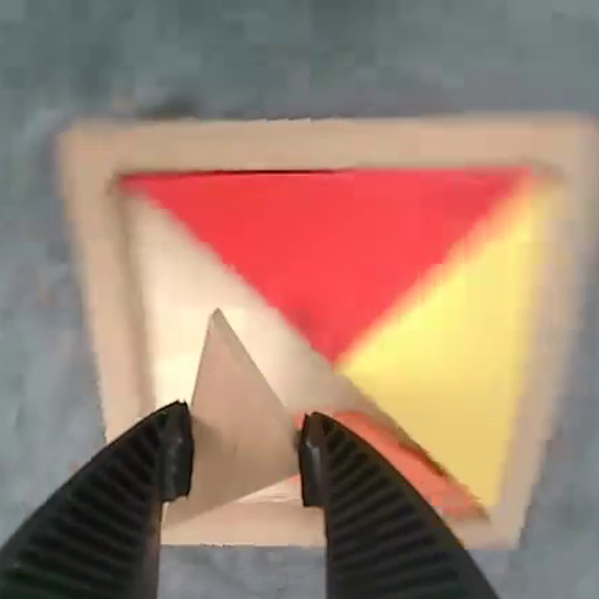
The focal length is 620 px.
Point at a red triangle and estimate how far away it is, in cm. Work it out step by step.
Pixel: (329, 243)
Endpoints: (322, 172), (325, 355)
Size in pixels = √((325 - 322)² + (355 - 172)²) = 183 px
Physical size ≈ 4.6 cm
Distance from the camera = focal length × physical size / size in pixels = 620 × 4.6 / 183 = 15.6 cm
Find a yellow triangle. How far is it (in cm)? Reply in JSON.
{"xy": [441, 363], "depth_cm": 16.2}
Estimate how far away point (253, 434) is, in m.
0.127
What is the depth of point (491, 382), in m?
0.165
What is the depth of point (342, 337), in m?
0.158
